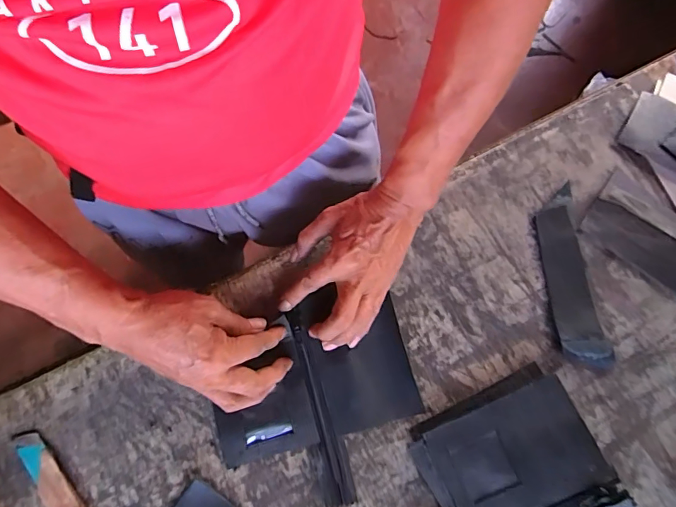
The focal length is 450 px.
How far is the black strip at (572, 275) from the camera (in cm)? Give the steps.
Opposite edges: (554, 193), (601, 368)
Real size ≈ 17.9 cm
Apparent size = √((601 − 554)² + (368 − 193)²) = 181 px
Distance = focal length × real size / apparent size = 450 × 17.9 / 181 = 44.5 cm
